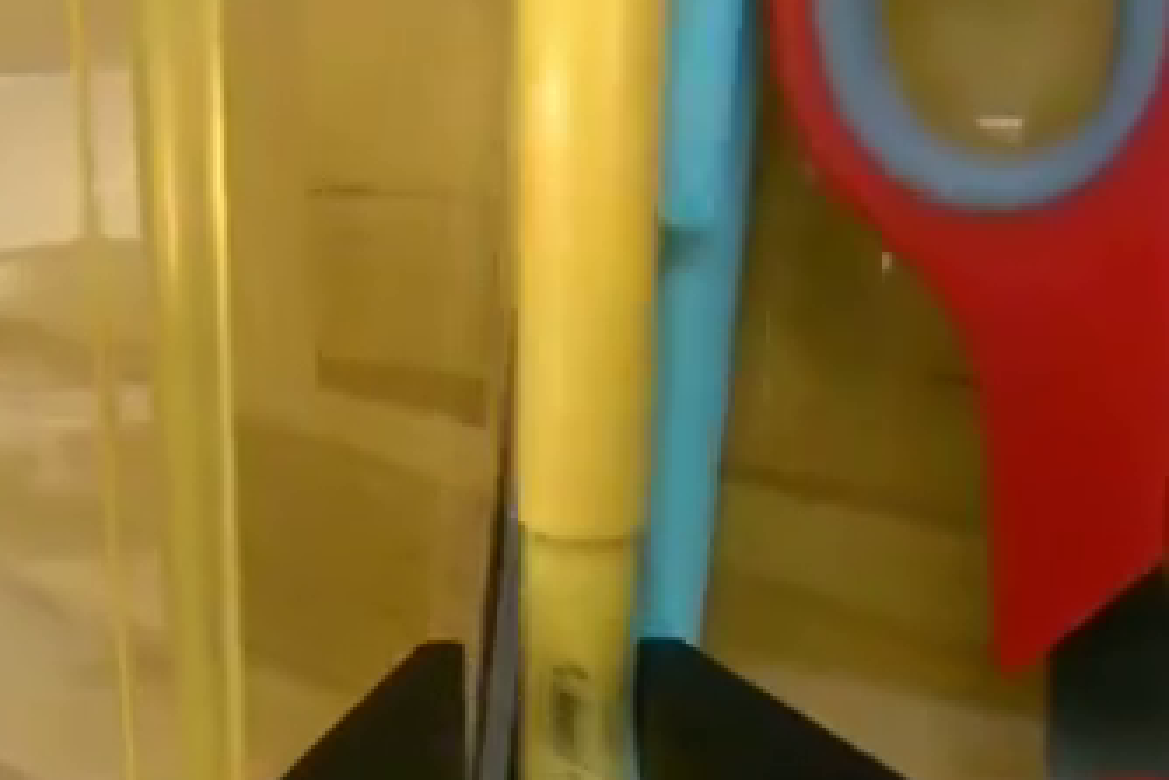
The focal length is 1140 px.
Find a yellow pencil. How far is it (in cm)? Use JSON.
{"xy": [589, 246], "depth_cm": 9.0}
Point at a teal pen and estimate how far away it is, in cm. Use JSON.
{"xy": [701, 278], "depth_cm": 9.7}
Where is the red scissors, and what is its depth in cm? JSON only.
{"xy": [1100, 316], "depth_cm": 8.1}
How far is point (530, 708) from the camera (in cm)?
10.4
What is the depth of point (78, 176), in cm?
15.1
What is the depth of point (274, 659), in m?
0.16
